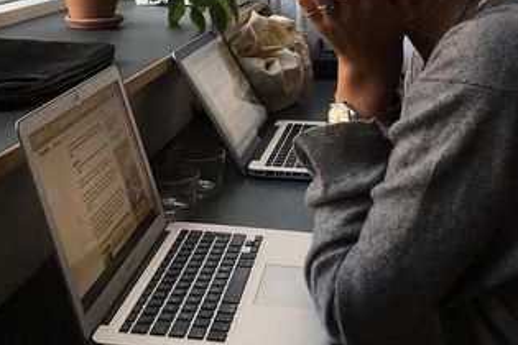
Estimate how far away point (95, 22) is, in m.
1.739
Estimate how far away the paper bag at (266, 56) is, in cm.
188.4
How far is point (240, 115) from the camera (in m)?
1.585
